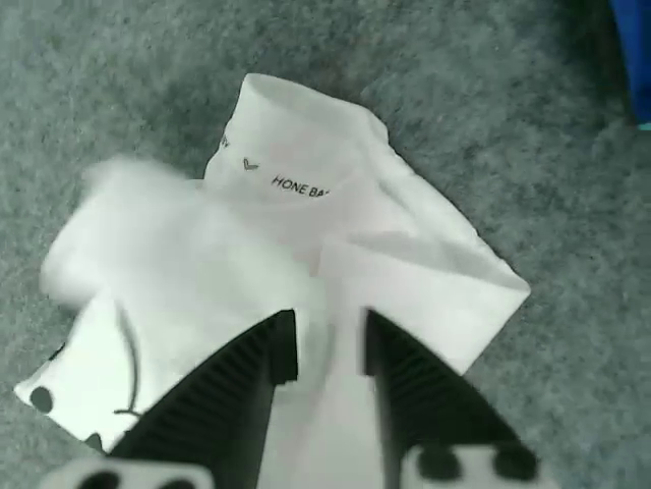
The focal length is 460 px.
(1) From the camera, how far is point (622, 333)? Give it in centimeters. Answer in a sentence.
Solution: From the lens, point (622, 333) is about 18.9 centimeters away.
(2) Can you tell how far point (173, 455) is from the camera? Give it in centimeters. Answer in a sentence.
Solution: From the lens, point (173, 455) is about 8.0 centimeters away.
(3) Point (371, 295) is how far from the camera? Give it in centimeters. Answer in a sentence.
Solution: The estimated depth of point (371, 295) from the camera is 17.1 centimeters.
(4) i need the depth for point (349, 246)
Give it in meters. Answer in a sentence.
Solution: The distance from the camera to point (349, 246) is 0.172 meters.
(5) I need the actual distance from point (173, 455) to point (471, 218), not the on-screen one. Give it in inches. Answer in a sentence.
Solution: As the crow flies, point (173, 455) to point (471, 218) is 5.9 inches.
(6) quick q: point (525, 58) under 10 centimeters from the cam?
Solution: no
